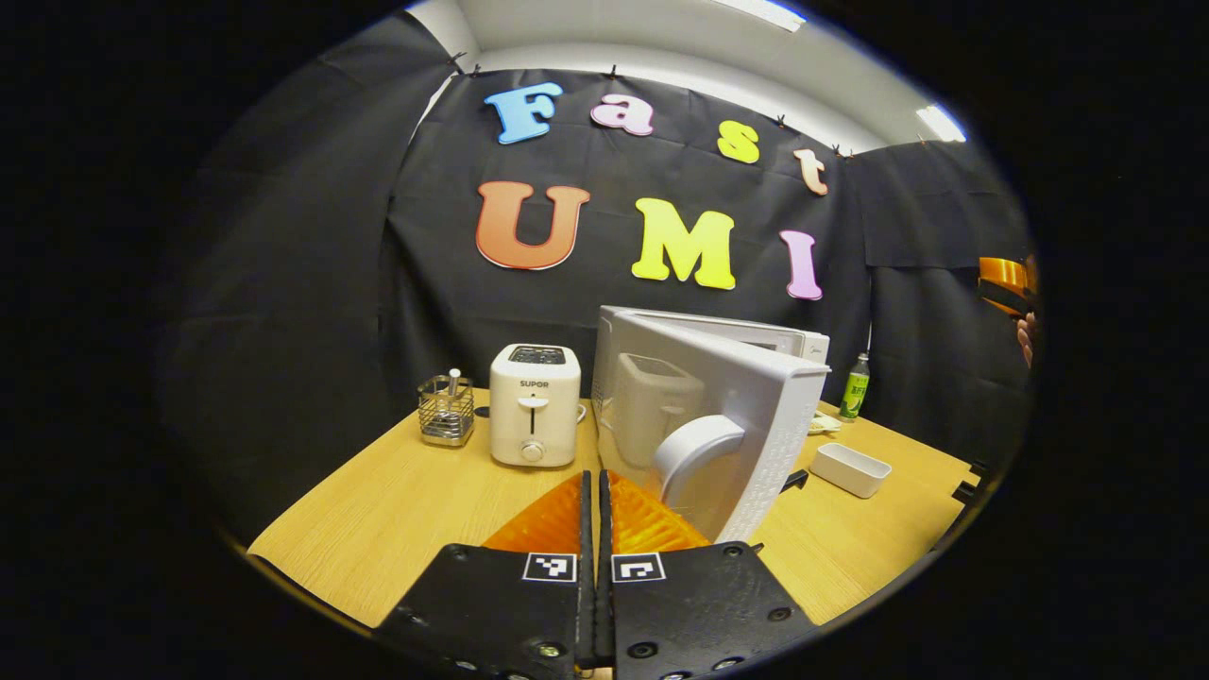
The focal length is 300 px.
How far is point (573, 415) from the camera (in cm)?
38.2
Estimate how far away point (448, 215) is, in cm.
66.2
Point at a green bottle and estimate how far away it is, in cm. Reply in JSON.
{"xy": [858, 379], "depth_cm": 55.7}
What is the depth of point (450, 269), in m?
0.688
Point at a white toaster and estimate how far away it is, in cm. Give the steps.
Location: (535, 369)
Edges: (490, 402), (578, 407)
Span in the image = √((578 − 490)² + (407 − 402)²) = 88 px
Actual span ≈ 11.1 cm
Distance from the camera = focal length × actual span ÷ span in the image = 300 × 11.1 ÷ 88 = 37.8 cm
